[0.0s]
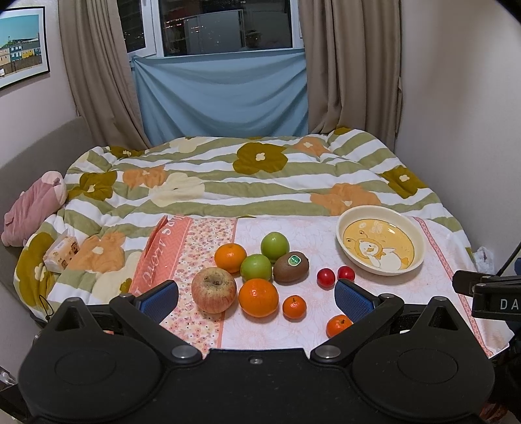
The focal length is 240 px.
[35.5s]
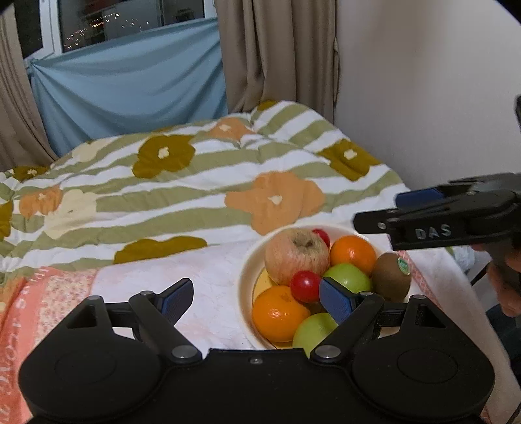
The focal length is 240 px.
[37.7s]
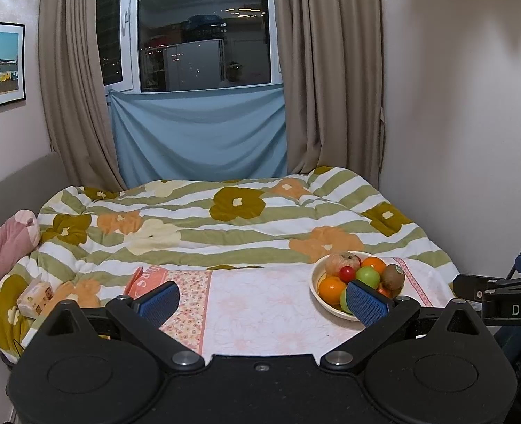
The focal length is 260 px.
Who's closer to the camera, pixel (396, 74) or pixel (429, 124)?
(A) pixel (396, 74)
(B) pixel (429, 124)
B
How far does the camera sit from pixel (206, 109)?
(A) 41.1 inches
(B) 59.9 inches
B
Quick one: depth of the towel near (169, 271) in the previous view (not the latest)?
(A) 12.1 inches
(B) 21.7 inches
A
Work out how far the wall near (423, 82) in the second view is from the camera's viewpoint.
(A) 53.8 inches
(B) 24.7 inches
B
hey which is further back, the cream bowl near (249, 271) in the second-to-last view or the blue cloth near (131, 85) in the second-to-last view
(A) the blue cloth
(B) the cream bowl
A
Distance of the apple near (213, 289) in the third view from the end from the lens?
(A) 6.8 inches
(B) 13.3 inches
B
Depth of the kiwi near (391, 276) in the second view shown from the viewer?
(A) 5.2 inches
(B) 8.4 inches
B
